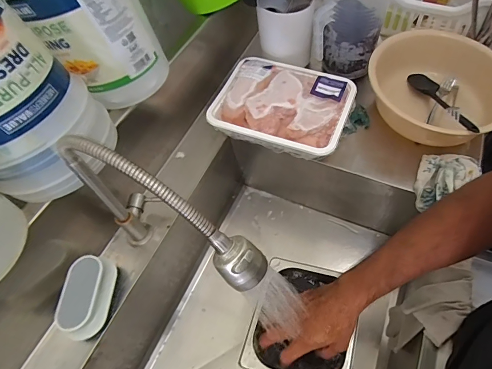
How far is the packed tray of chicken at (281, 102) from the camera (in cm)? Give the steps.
Opposite edges: (220, 91), (345, 124)
True size ≈ 25.8 cm
Size in the image = √((345 − 220)² + (124 − 91)²) = 129 px
Focal length ≈ 340 px
Distance = focal length × true size ÷ size in the image = 340 × 25.8 ÷ 129 = 68.0 cm
